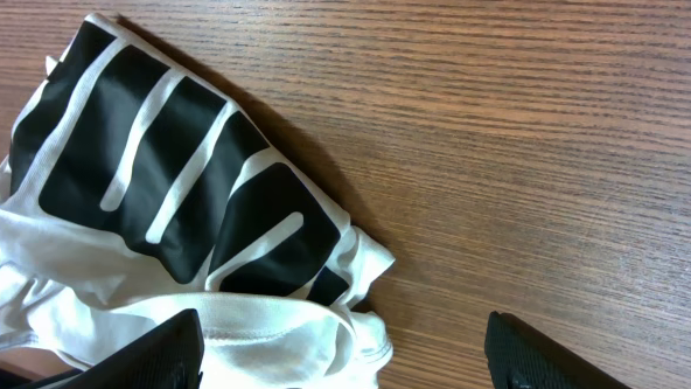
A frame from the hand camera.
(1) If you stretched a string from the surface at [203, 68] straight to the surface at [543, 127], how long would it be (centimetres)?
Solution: 14.8 centimeters
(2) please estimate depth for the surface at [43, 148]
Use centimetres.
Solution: 17.6 centimeters
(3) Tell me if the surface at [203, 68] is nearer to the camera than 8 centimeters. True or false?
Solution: false
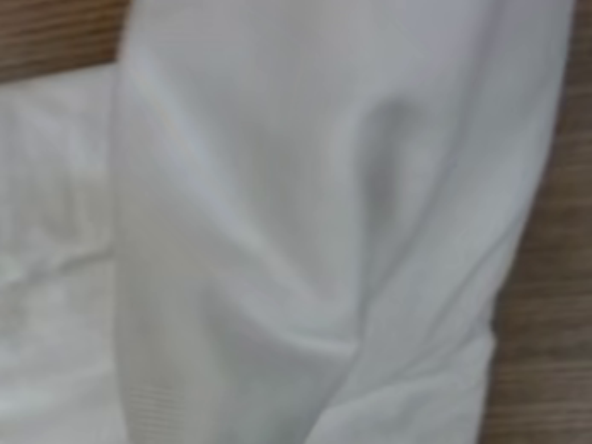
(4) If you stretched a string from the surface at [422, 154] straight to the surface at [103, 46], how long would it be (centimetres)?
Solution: 8.7 centimeters
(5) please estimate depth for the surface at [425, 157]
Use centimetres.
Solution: 13.9 centimeters
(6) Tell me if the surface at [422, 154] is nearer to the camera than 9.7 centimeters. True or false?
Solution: false
